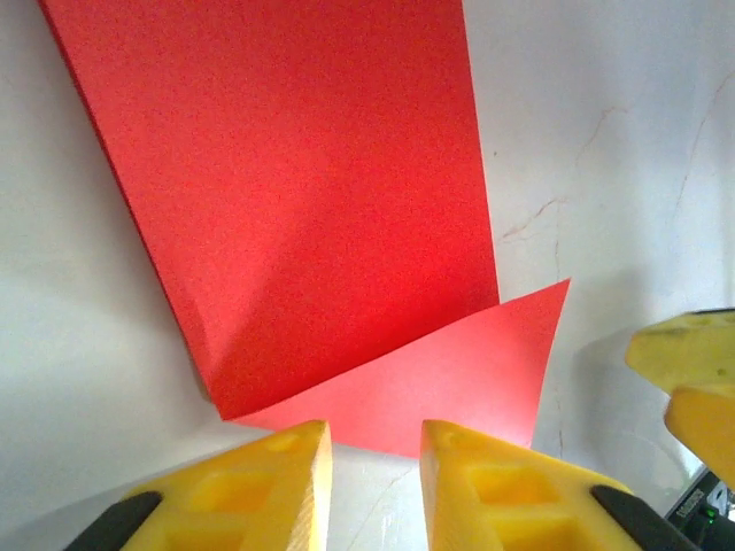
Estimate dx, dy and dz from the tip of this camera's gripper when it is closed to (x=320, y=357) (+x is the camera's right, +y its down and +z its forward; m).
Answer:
(-0.014, -0.014, 0.023)

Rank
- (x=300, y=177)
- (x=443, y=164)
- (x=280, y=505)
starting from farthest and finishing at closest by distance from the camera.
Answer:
(x=443, y=164)
(x=300, y=177)
(x=280, y=505)

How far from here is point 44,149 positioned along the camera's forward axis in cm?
7.7

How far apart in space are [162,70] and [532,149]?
0.125 meters

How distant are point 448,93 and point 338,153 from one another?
0.143 ft

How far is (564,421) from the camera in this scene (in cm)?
20.6

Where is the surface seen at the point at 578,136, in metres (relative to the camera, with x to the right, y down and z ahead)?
(0.084, -0.056, 0.180)

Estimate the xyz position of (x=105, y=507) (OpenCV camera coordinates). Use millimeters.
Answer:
(-53, 47, 91)

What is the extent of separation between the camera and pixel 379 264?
0.409ft

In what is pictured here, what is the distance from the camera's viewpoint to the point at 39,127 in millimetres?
76

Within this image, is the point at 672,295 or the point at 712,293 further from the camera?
the point at 712,293

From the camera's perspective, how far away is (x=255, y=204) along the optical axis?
0.331ft

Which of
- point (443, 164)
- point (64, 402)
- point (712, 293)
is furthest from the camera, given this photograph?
point (712, 293)

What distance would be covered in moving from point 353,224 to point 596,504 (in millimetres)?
80

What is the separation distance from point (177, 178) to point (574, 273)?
16.5cm

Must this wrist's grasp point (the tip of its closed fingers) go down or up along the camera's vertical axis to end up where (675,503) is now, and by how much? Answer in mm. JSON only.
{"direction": "down", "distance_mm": 137}

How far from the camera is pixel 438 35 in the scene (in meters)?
0.126

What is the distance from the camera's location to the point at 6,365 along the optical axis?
0.078m

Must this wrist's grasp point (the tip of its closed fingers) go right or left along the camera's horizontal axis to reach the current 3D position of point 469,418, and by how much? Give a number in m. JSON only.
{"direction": "right", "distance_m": 0.032}

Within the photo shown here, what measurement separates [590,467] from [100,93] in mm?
260

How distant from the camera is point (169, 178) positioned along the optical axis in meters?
0.089

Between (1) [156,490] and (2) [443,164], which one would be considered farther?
(2) [443,164]

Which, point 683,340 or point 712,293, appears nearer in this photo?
point 683,340

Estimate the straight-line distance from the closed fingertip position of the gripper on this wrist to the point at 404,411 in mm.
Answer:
42

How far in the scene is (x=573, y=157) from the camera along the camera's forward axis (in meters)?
0.180

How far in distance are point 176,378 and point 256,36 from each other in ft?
0.246

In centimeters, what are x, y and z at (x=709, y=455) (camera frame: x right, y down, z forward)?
(9.5, 5.0, 12.5)
